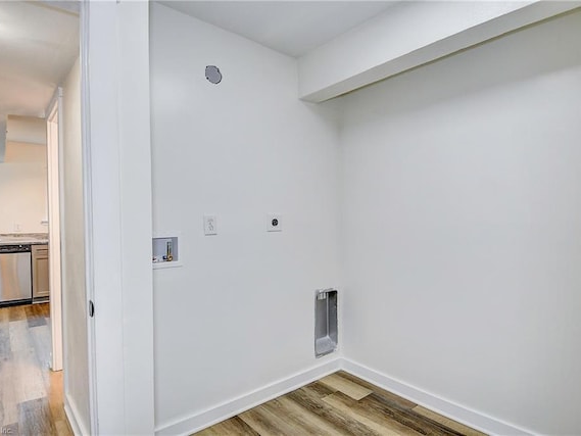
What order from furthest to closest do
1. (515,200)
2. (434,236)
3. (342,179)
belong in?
1. (342,179)
2. (434,236)
3. (515,200)

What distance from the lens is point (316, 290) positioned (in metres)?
2.75

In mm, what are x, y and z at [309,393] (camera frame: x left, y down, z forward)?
(-138, 1225, 2536)

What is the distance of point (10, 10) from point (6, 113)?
219 cm

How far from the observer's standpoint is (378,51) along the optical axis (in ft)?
6.72

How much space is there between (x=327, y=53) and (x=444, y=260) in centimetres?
152

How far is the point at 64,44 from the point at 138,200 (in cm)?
107

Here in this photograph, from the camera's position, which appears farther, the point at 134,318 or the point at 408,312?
the point at 408,312

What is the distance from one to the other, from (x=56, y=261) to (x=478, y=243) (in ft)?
10.6

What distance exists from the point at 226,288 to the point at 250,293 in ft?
0.62

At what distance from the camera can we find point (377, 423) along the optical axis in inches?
84.7

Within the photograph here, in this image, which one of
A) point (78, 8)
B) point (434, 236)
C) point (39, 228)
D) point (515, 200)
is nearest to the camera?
point (78, 8)

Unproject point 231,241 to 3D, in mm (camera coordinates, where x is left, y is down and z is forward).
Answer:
(367, 146, 2284)

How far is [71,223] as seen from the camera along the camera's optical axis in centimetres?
222

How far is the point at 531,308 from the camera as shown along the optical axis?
72.6 inches

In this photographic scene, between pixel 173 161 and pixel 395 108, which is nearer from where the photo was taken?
pixel 173 161

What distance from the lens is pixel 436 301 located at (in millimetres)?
2257

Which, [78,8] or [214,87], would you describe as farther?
[214,87]

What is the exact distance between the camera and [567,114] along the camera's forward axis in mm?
1709

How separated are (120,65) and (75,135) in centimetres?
66

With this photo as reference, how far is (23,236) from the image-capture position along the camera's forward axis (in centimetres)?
603

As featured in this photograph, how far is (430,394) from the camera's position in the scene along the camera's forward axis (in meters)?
2.29

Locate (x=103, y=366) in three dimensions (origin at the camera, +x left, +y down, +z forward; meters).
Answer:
(0.80, 0.64, 1.60)
